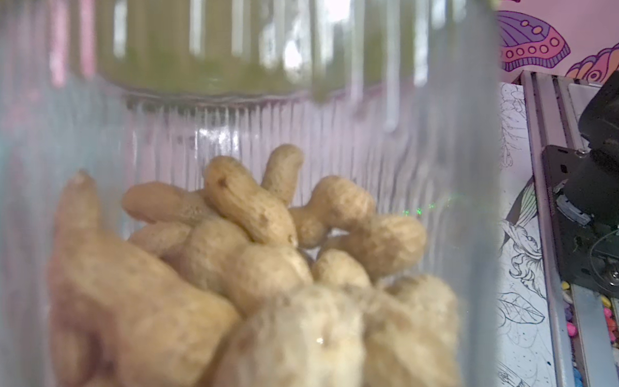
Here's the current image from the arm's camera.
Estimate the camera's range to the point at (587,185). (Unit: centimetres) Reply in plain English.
The distance from the camera to the point at (587,185) is 42.1 centimetres.
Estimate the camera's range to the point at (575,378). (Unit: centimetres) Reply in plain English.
The distance from the camera to the point at (575,378) is 33.5 centimetres.
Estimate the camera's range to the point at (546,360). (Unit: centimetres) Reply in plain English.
The distance from the camera to the point at (546,360) is 34.1 centimetres.
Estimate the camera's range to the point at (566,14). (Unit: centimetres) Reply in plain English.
The distance from the camera to the point at (566,14) is 61.3 centimetres.
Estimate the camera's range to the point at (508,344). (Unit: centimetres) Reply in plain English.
The distance from the camera to the point at (508,344) is 34.6 centimetres.
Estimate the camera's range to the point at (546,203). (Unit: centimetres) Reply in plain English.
The distance from the camera to the point at (546,203) is 46.7 centimetres.
